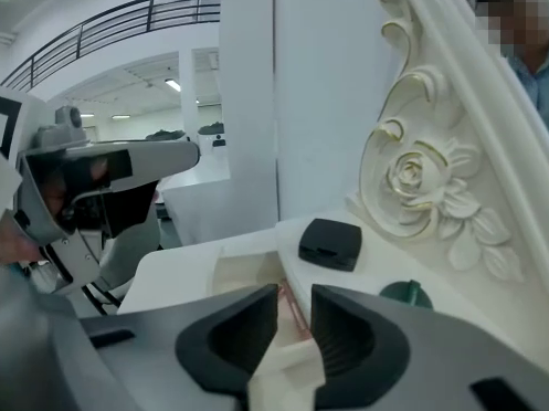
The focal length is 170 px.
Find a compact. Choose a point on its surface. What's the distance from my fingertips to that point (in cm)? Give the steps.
Where the fingertips would meet: at (285, 280), depth ≈ 10.7 cm
Compact: at (330, 242), depth ≈ 16.8 cm
Ahead = object depth - fingertip depth = 16.8 - 10.7 = 6.1 cm
Right of the fingertips ≈ 4.3 cm
Down from the fingertips ≈ -1.2 cm
Distance = sqrt(ahead^2 + right^2 + down^2) = sqrt(6.1^2 + 4.3^2 + (-1.2)^2) = 7.6 cm
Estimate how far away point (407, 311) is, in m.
0.060
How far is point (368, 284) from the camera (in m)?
0.140
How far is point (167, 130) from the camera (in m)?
1.550
